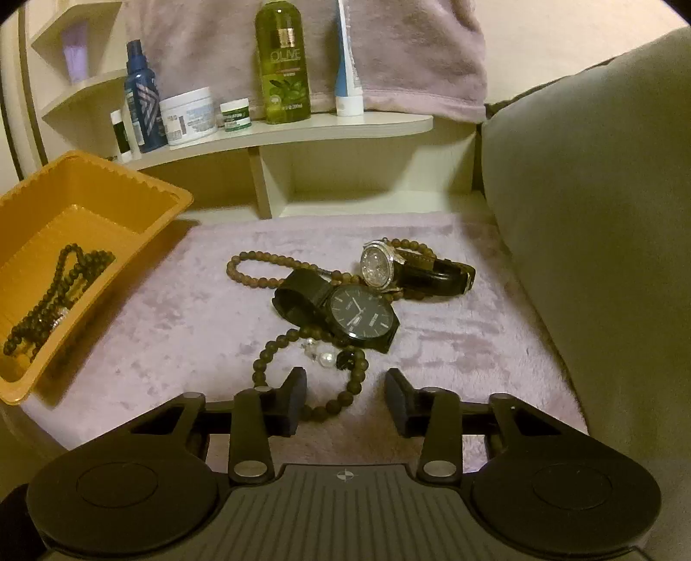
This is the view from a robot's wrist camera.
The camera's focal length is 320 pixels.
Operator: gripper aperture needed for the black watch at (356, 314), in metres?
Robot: 0.031 m.
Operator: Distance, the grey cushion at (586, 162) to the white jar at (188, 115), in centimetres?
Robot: 37.1 cm.
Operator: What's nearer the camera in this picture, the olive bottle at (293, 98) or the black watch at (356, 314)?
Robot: The black watch.
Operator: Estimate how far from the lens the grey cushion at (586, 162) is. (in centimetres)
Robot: 13.6 cm.
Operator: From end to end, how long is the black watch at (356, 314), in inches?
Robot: 3.1 in.
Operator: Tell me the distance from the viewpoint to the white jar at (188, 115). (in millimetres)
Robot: 288 mm.
